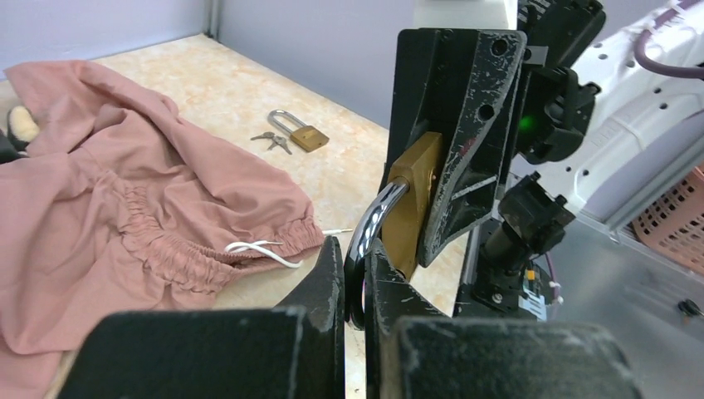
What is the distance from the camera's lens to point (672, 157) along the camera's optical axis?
2.193 feet

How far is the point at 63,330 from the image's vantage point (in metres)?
0.033

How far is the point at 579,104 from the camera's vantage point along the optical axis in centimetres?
29.1

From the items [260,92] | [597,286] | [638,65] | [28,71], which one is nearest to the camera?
[638,65]

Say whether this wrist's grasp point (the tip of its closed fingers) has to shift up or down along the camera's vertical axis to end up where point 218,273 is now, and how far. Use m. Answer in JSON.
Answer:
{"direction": "down", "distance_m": 0.053}

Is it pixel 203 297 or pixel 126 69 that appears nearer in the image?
pixel 203 297

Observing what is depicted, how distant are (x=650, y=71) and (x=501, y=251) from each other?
283 mm

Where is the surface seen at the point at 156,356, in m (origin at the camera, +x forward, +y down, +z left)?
(0.032, 0.014, 0.018)

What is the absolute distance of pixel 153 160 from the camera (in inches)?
17.18

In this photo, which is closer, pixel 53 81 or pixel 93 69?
pixel 53 81

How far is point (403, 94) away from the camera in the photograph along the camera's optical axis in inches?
7.61

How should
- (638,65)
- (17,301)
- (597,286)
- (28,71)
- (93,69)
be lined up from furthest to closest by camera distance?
1. (597,286)
2. (93,69)
3. (28,71)
4. (638,65)
5. (17,301)

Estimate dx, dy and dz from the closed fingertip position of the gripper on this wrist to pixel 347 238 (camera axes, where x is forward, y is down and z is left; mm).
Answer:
(351, 35, 14)

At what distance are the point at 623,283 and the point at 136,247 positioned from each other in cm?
75.6

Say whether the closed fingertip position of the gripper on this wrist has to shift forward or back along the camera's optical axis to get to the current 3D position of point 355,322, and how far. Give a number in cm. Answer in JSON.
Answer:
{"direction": "back", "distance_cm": 3.3}

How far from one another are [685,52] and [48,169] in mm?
581

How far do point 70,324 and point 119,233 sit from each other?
0.388 m

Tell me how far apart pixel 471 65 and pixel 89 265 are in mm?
354

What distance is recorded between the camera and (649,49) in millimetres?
312

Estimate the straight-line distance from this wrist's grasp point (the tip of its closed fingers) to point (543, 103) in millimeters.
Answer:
222

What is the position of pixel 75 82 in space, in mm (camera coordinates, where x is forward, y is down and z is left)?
(473, -156, 378)

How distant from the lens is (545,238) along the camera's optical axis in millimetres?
471

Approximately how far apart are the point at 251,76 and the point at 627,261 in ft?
2.761

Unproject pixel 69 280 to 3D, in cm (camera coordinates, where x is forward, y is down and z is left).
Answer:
(30.7, 7.0, 25.0)

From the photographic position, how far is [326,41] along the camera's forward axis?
2.613 ft

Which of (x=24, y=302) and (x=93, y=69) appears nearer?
(x=24, y=302)

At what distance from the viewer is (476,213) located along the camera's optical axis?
0.674ft
